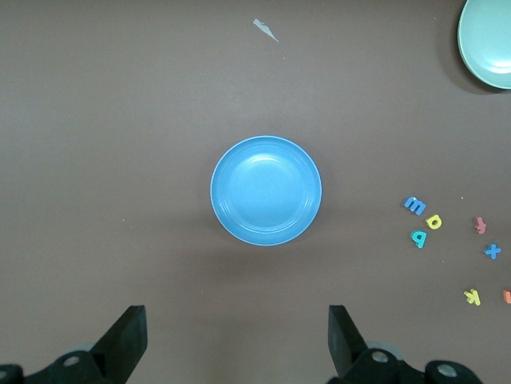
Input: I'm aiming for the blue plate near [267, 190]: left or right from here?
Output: Easy: right.
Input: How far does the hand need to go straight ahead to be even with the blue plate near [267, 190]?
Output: 40.5 centimeters in the pointing direction.
